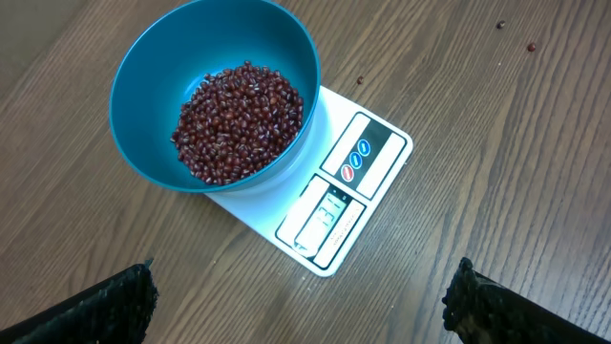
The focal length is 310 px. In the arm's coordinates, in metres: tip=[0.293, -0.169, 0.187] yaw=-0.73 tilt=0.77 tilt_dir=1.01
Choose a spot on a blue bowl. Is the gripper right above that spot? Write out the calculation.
Blue bowl: at (213, 33)
Spot straight below the gripper: (340, 275)
Offset right in the image ≈ -0.107 m
Offset up in the image ≈ 0.209 m
Image right, in the arm's axes = (cos(yaw), sin(yaw)) = (cos(-0.73), sin(-0.73)) = (0.745, -0.667)
Image up, in the arm's axes = (-sin(yaw), cos(yaw)) = (0.667, 0.745)
Move = offset right · image right + offset up · image up = -0.107 · (0.745, -0.667) + 0.209 · (0.667, 0.745) = (0.060, 0.227) m
New position = tip + move = (0.293, -0.169) + (0.060, 0.227) = (0.353, 0.058) m
Distance to move = √(0.060² + 0.227²) = 0.235 m
Lined up (within 0.02 m)? 0.235 ≥ 0.02, so no
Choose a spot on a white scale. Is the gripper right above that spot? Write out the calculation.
White scale: at (308, 208)
Spot straight below the gripper: (340, 275)
Offset right in the image ≈ -0.025 m
Offset up in the image ≈ 0.057 m
Image right, in the arm's axes = (cos(yaw), sin(yaw)) = (cos(-0.73), sin(-0.73)) = (0.745, -0.667)
Image up, in the arm's axes = (-sin(yaw), cos(yaw)) = (0.667, 0.745)
Move = offset right · image right + offset up · image up = -0.025 · (0.745, -0.667) + 0.057 · (0.667, 0.745) = (0.019, 0.059) m
New position = tip + move = (0.293, -0.169) + (0.019, 0.059) = (0.312, -0.110) m
Distance to move = √(0.019² + 0.059²) = 0.062 m
Lined up (within 0.02 m)? 0.062 ≥ 0.02, so no
